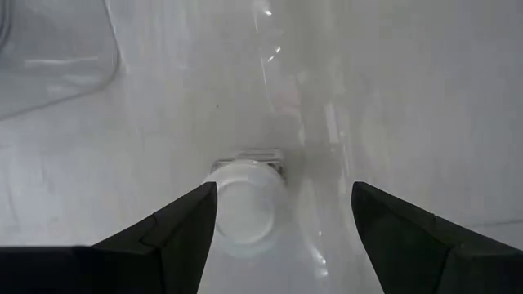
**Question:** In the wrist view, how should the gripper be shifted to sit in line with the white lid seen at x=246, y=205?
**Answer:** 1.9 cm to the left and 1.6 cm down.

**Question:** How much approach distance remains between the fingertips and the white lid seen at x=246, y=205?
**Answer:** 1.8 cm.

